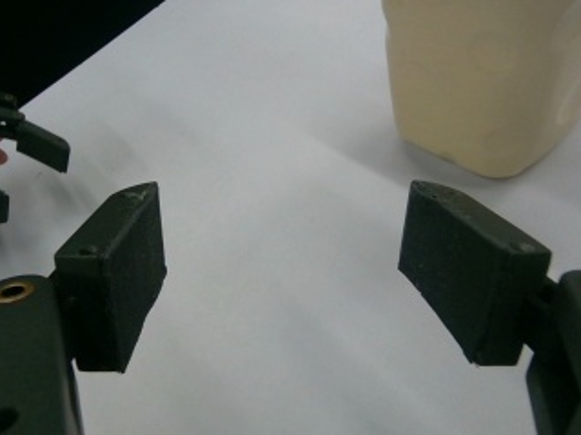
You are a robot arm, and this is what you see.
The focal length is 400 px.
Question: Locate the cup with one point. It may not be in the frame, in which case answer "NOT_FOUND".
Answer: (496,75)

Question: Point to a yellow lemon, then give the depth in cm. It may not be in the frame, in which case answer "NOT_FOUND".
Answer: NOT_FOUND

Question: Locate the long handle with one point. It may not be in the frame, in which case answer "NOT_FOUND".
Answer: NOT_FOUND

